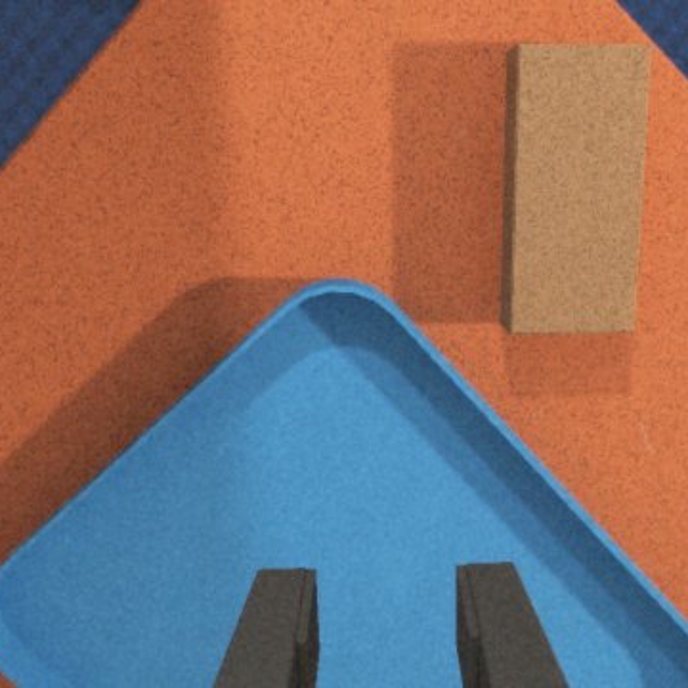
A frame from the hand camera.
### Gripper-to-box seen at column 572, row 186 alignment offset, please. [centimeters]
right by 6.6; up by 5.0

### If the end effector should aim straight at point column 358, row 197, what in-plane move is needed (centimeters)?
left by 0.8; up by 4.5

### In the left-right direction, how far is the tray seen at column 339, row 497 from the fingers (centimeters)?
left by 1.6

### Give the horizontal offset in the image from the fingertips to point column 362, row 100. [centimeters]
left by 0.6

### tcp to the tray along the approach axis, how far
[centimeters] Digits only.
19.2

### How far forward, along the gripper's axis, is the box from the tips of the jaws (centimeters)? Digits only.
17.9

### How far does the hand need to go straight ahead to be even with point column 362, row 100 (centimeters)? Digits only.
20.0

### What is the forward (approach-axis) distance from the jaw tips to point column 358, row 197 (centimeters)? Digits only.
19.9

